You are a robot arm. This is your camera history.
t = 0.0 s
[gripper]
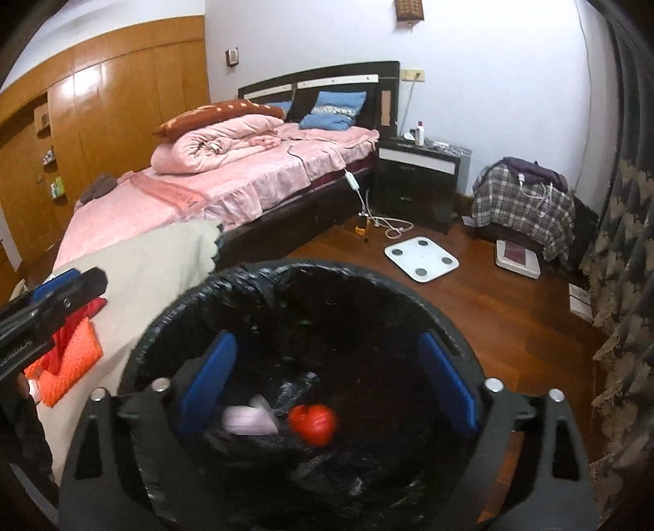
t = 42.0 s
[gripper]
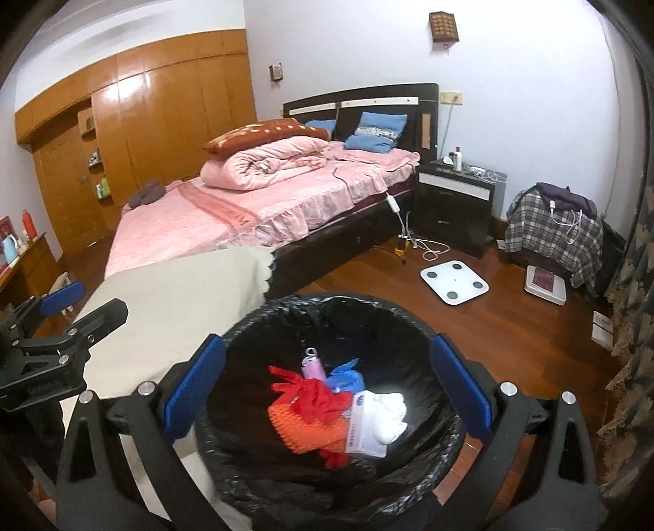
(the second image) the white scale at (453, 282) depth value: 1137 mm
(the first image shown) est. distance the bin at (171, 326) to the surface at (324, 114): 1694 mm
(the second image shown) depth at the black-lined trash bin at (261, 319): 363 mm
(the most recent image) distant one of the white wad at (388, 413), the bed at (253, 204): the bed
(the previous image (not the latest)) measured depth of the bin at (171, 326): 225 mm
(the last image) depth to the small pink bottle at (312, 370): 416 mm
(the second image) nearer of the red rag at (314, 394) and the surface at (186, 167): the red rag at (314, 394)
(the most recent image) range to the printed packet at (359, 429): 299 mm
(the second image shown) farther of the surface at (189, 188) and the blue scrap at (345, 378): the surface at (189, 188)
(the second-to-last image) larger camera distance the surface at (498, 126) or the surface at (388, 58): the surface at (388, 58)
